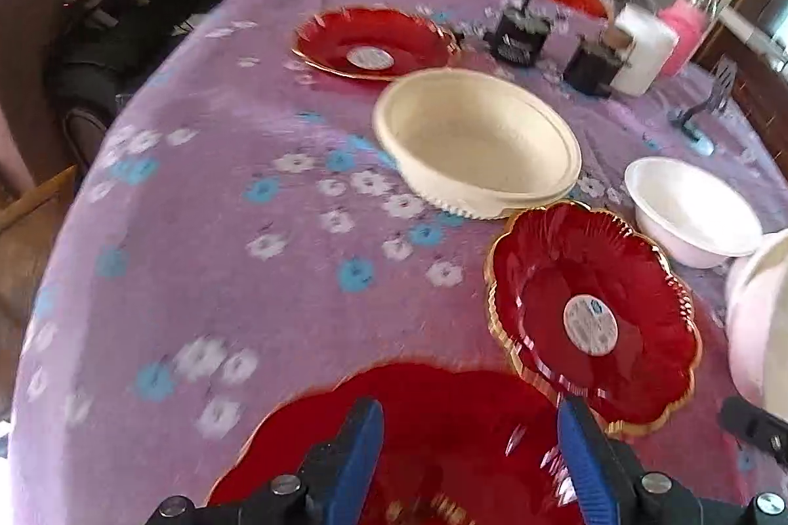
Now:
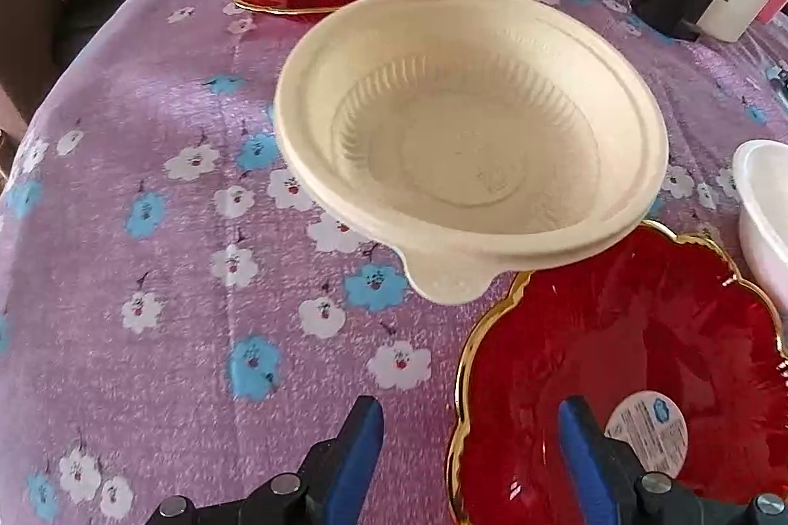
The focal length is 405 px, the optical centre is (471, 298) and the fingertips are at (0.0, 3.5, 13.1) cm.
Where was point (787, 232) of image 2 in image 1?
[665, 209]
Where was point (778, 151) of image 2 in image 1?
[660, 163]
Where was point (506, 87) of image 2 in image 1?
[488, 133]
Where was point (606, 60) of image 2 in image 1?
[546, 116]
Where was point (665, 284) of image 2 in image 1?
[587, 235]
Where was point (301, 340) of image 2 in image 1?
[386, 261]
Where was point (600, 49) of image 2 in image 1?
[543, 109]
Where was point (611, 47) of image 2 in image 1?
[549, 108]
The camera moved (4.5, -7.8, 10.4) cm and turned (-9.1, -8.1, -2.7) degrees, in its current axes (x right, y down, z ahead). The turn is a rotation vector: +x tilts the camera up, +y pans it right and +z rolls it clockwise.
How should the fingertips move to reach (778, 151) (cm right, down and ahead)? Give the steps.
Same point in image 1: (660, 163)
Lens distortion: too large to triangulate
Depth ~ 17.7 cm
Right of the camera ~ 18.3 cm
Down from the camera ~ -8.8 cm
Offset = (right, down, depth) - fingertips = (18.3, -8.8, 17.7) - (0.0, 3.5, 13.1) = (18.3, -12.3, 4.6) cm
Between the fingers? no
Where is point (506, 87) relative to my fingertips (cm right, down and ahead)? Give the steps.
Same point in image 1: (488, 133)
Lens distortion: large, but it mostly cancels out here
Without the rotation = (488, 133) rotated by (9.1, 8.1, 2.7) degrees = (560, 51)
Disparity in x = 560 - 506 = 54 px
Pixels from centre = 560 - 471 = 89 px
Depth = (focal length * move right - pixels from centre * move ahead) / disparity = (405 * 4.5 - 89 * 10.4) / 54 = (1822.5 - 925.6) / 54 = 896.9 / 54 = 16.6 cm
Right of the camera ~ 1.6 cm
Down from the camera ~ -9.6 cm
Offset = (right, down, depth) - fingertips = (1.6, -9.6, 16.6) - (0.0, 3.5, 13.1) = (1.6, -13.1, 3.5) cm
Between the fingers? no
